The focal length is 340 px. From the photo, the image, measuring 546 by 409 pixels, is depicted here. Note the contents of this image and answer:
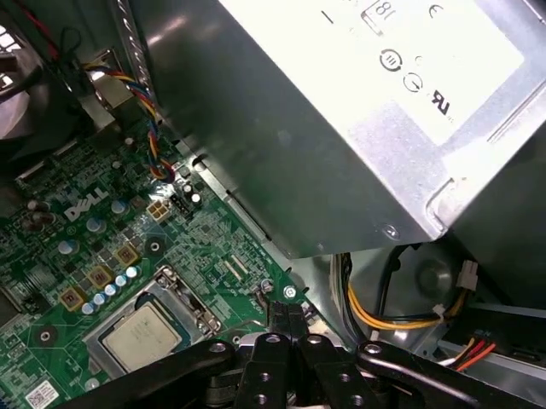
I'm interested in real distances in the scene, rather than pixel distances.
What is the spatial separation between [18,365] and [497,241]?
286 mm

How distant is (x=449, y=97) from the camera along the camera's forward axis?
9.0 cm

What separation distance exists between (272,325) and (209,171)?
0.409ft

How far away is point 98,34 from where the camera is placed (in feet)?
0.540

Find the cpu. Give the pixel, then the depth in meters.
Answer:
[141, 335], 0.191 meters

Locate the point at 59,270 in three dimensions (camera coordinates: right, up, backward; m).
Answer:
(-0.123, -0.034, -0.194)

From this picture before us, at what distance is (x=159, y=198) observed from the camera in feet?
0.691

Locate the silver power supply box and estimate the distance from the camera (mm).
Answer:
(324, 128), 86 mm

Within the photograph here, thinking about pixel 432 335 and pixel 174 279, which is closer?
pixel 174 279

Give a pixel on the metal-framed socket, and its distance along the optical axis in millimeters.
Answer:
(200,309), 201 millimeters

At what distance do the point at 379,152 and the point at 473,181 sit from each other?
0.089ft

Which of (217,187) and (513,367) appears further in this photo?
(217,187)

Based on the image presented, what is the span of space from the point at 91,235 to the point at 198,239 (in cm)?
6.3

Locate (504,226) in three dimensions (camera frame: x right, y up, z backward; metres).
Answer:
(0.135, -0.009, -0.193)

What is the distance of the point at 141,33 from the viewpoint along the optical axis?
0.148m

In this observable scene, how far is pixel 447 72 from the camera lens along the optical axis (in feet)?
0.300

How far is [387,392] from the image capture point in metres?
0.099

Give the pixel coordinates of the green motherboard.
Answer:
(214, 247)

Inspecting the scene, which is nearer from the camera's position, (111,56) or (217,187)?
(111,56)

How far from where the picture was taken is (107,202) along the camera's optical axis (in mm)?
205

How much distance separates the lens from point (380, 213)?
93mm
